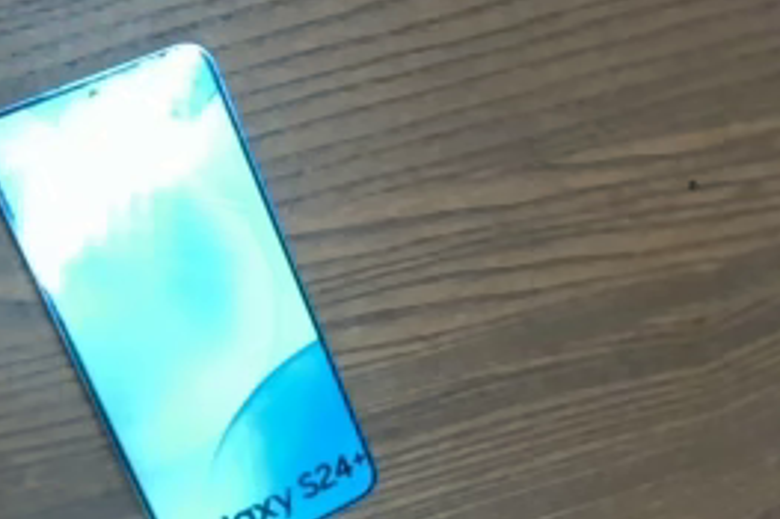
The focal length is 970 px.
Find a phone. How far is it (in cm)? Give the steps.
Position in the image: (117, 158)
Edge pixels: (72, 361), (288, 263)
Size in the image = sqrt((288 - 72)^2 + (361 - 263)^2) = 237 px
Physical size ≈ 7.4 cm
Distance from the camera = focal length * physical size / size in the image = 970 * 7.4 / 237 = 30.3 cm
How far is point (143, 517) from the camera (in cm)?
31.0
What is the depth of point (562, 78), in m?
0.352
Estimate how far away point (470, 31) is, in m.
0.336
